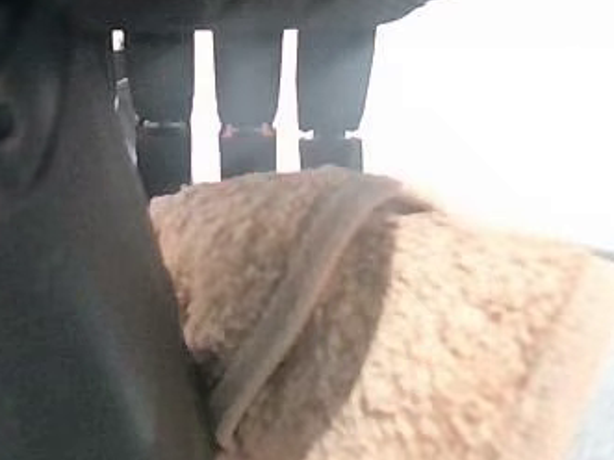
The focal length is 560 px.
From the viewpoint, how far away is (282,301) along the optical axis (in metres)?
0.076

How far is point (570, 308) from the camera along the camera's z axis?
7.6 centimetres

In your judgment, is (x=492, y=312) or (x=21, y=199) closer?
(x=21, y=199)

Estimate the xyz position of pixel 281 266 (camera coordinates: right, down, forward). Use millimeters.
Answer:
(-4, 5, 78)

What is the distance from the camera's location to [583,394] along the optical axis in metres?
0.074

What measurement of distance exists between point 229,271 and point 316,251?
13mm

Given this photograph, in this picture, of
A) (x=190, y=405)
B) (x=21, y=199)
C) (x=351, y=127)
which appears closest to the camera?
(x=21, y=199)

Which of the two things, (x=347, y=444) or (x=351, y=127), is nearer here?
(x=347, y=444)

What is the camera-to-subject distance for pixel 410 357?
75mm

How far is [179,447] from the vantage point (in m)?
0.069

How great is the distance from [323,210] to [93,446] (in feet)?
0.136

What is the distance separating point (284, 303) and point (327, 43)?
0.182 ft

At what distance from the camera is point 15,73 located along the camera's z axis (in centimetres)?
4.5

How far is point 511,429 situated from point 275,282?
0.103ft

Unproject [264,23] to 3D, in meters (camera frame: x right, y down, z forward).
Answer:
(-0.006, -0.028, 0.074)

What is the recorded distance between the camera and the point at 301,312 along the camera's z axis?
0.076 m

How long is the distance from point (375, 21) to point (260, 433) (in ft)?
0.191

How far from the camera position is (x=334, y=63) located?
4.39 inches

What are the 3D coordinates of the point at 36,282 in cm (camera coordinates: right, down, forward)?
(-2.6, 0.5, 5.1)

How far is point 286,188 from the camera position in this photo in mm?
84

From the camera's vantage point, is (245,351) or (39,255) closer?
(39,255)

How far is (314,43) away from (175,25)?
4.4cm

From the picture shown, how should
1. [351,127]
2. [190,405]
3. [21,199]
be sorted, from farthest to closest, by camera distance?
[351,127], [190,405], [21,199]
